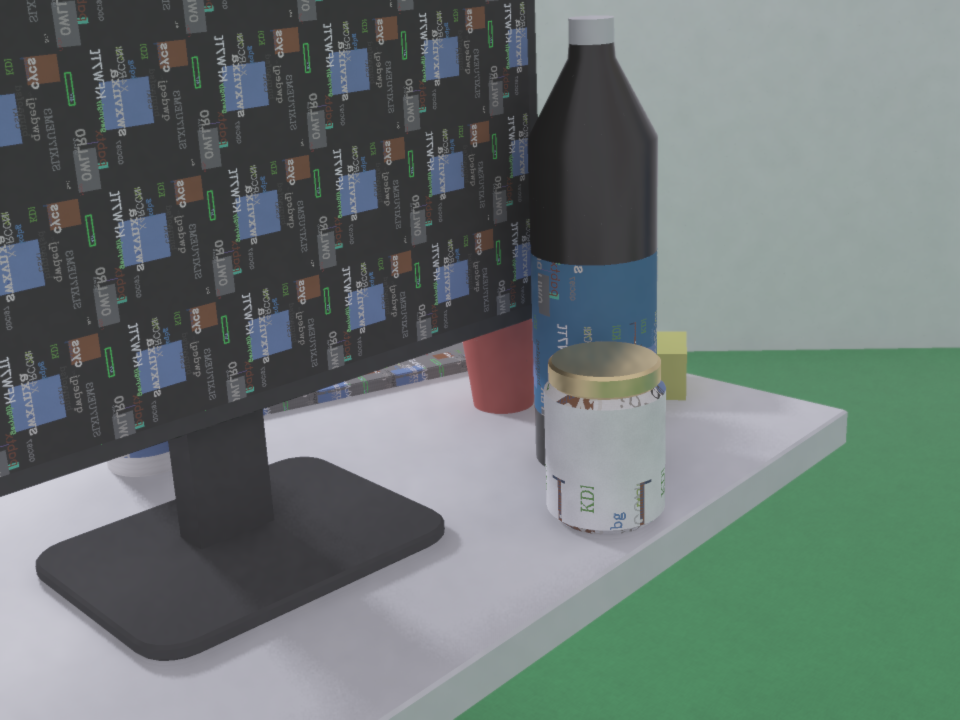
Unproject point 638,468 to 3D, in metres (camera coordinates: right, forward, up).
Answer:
(0.099, 0.799, -0.068)

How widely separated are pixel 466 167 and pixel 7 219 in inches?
12.63

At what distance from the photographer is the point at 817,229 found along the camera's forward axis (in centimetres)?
370.3

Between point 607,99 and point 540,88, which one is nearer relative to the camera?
point 607,99

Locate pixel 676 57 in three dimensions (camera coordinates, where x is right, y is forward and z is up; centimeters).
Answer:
(55.0, 356.7, 84.7)

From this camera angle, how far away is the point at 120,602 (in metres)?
0.74

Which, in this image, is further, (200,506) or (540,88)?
(540,88)

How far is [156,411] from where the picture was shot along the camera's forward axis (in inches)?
29.22

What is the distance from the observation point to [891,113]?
11.739ft

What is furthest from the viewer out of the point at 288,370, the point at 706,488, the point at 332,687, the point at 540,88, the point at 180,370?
the point at 540,88

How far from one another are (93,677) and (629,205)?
0.44 m

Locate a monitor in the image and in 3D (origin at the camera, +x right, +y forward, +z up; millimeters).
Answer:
[244, 272], at (-141, 763, 52)

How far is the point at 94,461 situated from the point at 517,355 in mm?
375

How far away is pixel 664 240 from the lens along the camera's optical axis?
374.6 centimetres

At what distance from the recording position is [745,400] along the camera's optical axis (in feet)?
3.36

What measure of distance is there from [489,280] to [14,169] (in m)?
0.35

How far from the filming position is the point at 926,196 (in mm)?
3649

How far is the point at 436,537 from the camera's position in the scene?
812mm
